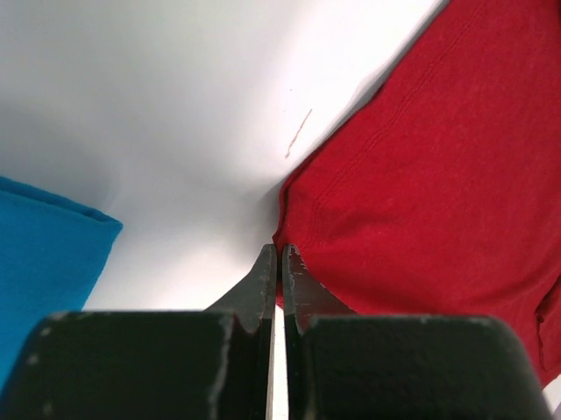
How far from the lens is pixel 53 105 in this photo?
10.8cm

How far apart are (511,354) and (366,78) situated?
0.516ft

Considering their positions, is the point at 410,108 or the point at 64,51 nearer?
the point at 64,51

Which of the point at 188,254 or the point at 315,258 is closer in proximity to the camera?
the point at 188,254

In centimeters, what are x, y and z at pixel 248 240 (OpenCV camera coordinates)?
(-1.7, 1.4, 16.4)

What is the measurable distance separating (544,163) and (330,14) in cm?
23.5

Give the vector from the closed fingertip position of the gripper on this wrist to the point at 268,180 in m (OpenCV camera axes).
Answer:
(-0.005, -0.032, 0.008)

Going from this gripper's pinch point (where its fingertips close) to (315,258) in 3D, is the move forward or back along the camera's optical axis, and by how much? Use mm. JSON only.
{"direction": "forward", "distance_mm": 30}

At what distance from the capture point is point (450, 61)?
18.6 cm

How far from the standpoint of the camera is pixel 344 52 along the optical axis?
6.08 inches

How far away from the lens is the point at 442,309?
0.886 ft

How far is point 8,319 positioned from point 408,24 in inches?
8.10

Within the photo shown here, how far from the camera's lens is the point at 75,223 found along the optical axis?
11.0 cm

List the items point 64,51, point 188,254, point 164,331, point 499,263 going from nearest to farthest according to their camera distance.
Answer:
point 164,331 → point 64,51 → point 188,254 → point 499,263

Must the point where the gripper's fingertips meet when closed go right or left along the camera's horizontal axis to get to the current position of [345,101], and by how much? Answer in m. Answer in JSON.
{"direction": "right", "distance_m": 0.032}

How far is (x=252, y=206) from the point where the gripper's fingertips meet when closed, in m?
0.025

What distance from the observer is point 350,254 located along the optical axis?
19.3 cm

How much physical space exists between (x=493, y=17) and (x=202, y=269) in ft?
0.685

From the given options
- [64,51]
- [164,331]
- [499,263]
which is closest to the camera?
[164,331]

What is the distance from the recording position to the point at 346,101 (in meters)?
0.164

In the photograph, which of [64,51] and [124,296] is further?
[124,296]

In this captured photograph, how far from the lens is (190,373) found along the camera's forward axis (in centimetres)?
3.0

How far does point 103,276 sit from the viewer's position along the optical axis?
0.447ft

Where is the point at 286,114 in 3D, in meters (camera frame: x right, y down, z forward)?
(0.001, -0.043, 0.150)

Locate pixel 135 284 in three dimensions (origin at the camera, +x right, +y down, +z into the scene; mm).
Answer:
(-63, 32, 143)

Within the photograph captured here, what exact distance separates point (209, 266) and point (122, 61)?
0.090 meters

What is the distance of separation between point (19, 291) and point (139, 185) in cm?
5.1
